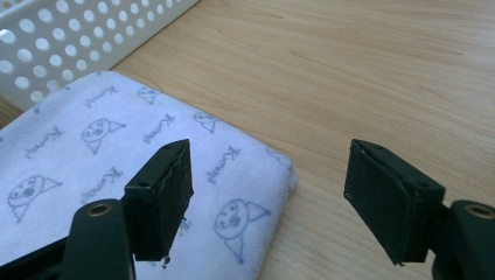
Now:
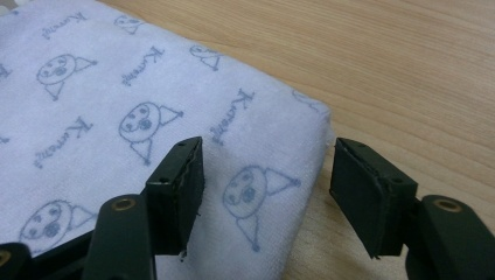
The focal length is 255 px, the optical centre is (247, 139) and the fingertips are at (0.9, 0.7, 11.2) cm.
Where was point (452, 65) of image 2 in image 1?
[387, 126]
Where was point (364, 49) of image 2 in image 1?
[324, 112]
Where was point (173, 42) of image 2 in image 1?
[181, 110]
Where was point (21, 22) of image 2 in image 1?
[71, 95]
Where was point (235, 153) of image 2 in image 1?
[225, 189]
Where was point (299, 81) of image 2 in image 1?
[275, 137]
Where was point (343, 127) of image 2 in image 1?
[306, 173]
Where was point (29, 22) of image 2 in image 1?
[77, 95]
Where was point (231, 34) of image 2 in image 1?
[224, 99]
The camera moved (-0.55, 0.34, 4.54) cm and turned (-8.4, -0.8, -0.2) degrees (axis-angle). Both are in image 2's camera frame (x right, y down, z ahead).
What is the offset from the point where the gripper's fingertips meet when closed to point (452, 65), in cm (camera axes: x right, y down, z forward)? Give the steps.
Match in image 1: (387, 126)
Lens distortion: small
Corrected for the turn = (387, 126) rotated by (8.4, 0.8, 0.2) degrees = (394, 88)
Parallax in x = 394 - 452 = -58 px
Pixels from centre = 394 - 247 = 147 px
Depth = (focal length * move right - pixels from centre * move ahead) / parallax = (255 * (-0.55) - 147 * 4.54) / (-58) = (-140.25 - 667.38) / (-58) = -807.63 / (-58) = 13.9 cm
Right of the camera = (x - centre x) * depth / focal length = (452 - 247) * 13.9 / 255 = 11.2 cm
Down from the camera = (y - centre y) * depth / focal length = (65 - 139) * 13.9 / 255 = -4.0 cm
Offset = (right, down, depth) - fingertips = (11.2, -4.0, 13.9) - (0.9, 0.7, 11.2) = (10.3, -4.7, 2.7) cm
Would the fingertips close on that exact spot? no
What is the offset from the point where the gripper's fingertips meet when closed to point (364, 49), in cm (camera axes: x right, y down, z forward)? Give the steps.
Match in image 1: (324, 112)
Lens distortion: small
Corrected for the turn = (324, 112) rotated by (8.4, 0.8, 0.2) degrees = (330, 73)
Parallax in x = 330 - 364 = -34 px
Pixels from centre = 330 - 247 = 83 px
Depth = (focal length * move right - pixels from centre * move ahead) / parallax = (255 * (-0.55) - 83 * 4.54) / (-34) = (-140.25 - 376.82) / (-34) = -517.07 / (-34) = 15.2 cm
Right of the camera = (x - centre x) * depth / focal length = (364 - 247) * 15.2 / 255 = 7.0 cm
Down from the camera = (y - centre y) * depth / focal length = (49 - 139) * 15.2 / 255 = -5.4 cm
Offset = (right, down, depth) - fingertips = (7.0, -5.4, 15.2) - (0.9, 0.7, 11.2) = (6.1, -6.1, 4.0) cm
Would the fingertips close on that exact spot? no
